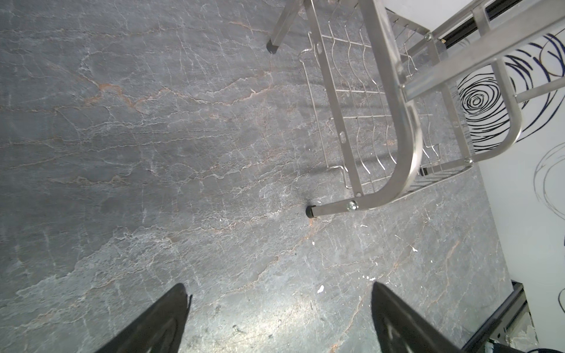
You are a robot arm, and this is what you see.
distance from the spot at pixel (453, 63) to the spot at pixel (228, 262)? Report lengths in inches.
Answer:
9 in
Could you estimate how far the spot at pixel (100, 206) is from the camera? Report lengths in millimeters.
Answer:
167 mm
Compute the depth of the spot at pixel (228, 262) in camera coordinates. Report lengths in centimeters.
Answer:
21 cm
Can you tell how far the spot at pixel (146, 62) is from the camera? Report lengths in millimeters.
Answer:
205 mm
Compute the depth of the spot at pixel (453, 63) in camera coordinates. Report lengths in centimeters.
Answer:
11 cm
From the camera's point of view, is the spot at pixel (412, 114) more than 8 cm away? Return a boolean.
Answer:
true
